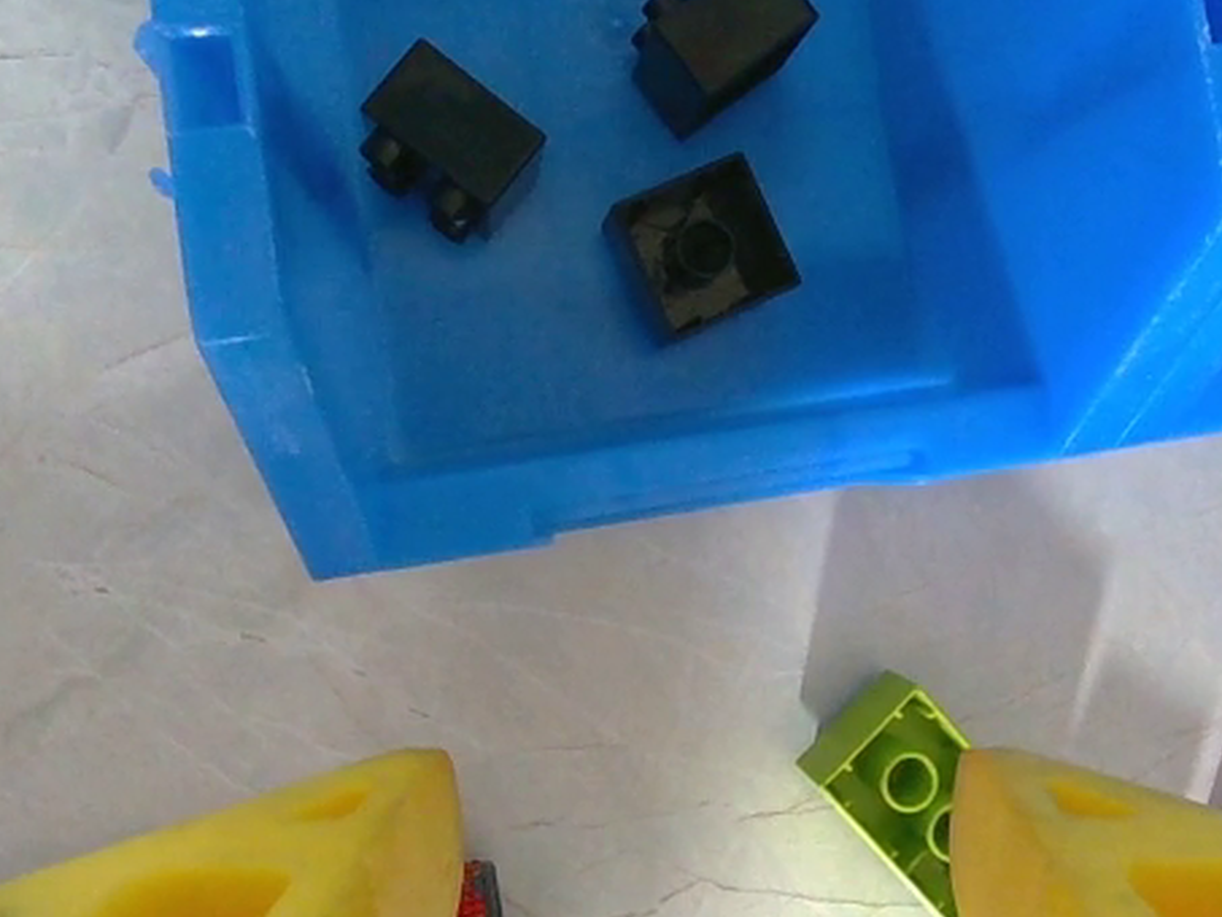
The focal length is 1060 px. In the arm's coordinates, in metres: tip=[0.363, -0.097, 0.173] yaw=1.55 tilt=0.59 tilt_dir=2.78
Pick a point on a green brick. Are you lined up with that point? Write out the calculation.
Green brick: pixel (883, 761)
Where the gripper would land: (553, 630)
Offset right in the image ≈ 0.071 m
Offset up in the image ≈ -0.029 m
Image right, in the arm's axes = (cos(yaw), sin(yaw)) = (cos(1.55), sin(1.55)) = (0.021, 1.000)
Image up, in the arm's axes = (-sin(yaw), cos(yaw)) = (-1.000, 0.021)
Move = offset right * image right + offset up * image up = 0.071 * (0.021, 1.000) + (-0.029) * (-1.000, 0.021) = (0.030, 0.070) m
Goal = tip + move = (0.363, -0.097) + (0.030, 0.070) = (0.393, -0.027) m
Length of the move = sqrt(0.030^2 + 0.070^2) = 0.076 m
Lined up (within 0.02 m)? 0.076 >= 0.02, so no
